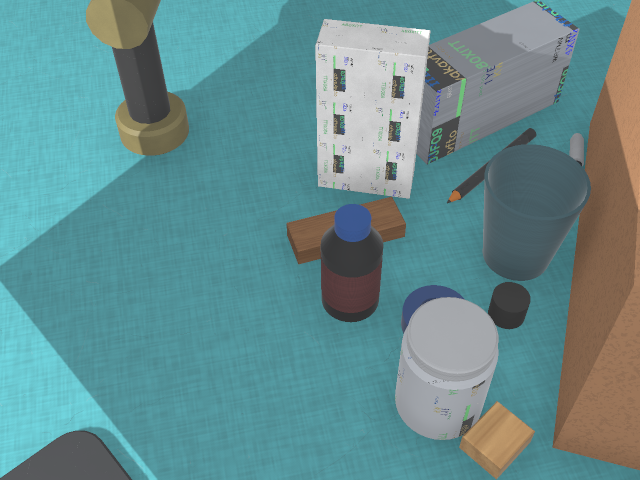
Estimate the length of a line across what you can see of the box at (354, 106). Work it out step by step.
Physical size: about 9.6 cm
Edges: (316, 102), (420, 114)
Apparent size = sqrt((420 - 316)^2 + (114 - 102)^2) = 105 px
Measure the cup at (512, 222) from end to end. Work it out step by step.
Physical size: about 12.2 cm
Edges: (487, 264), (557, 150)
Apparent size = sqrt((557 - 487)^2 + (264 - 150)^2) = 134 px
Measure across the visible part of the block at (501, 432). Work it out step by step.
Physical size: about 4.8 cm
Edges: (476, 461), (516, 417)
Apparent size = sqrt((516 - 476)^2 + (461 - 417)^2) = 59 px
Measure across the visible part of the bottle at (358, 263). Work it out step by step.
Physical size: about 5.0 cm
Edges: (321, 263), (381, 263)
Apparent size = 381 - 321 = 60 px
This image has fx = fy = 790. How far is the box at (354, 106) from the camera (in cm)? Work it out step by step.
Distance = focal length * physical size / apparent size = 790 * 9.6 / 105 = 72.2 cm
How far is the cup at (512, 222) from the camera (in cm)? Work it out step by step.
Distance = focal length * physical size / apparent size = 790 * 12.2 / 134 = 71.9 cm
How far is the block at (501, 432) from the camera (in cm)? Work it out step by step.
Distance = focal length * physical size / apparent size = 790 * 4.8 / 59 = 64.3 cm
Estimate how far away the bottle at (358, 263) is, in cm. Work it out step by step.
Distance = focal length * physical size / apparent size = 790 * 5.0 / 60 = 65.8 cm
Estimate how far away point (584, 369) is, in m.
0.565
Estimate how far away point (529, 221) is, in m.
0.656
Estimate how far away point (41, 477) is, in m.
0.610
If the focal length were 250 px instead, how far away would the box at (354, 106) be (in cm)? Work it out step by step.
Distance = focal length * physical size / apparent size = 250 * 9.6 / 105 = 22.9 cm
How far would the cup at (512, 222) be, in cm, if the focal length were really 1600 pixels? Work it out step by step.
Distance = focal length * physical size / apparent size = 1600 * 12.2 / 134 = 145.7 cm
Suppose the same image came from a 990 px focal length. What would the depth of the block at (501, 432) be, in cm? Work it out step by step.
Distance = focal length * physical size / apparent size = 990 * 4.8 / 59 = 80.5 cm
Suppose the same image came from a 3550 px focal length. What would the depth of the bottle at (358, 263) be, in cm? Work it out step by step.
Distance = focal length * physical size / apparent size = 3550 * 5.0 / 60 = 295.8 cm
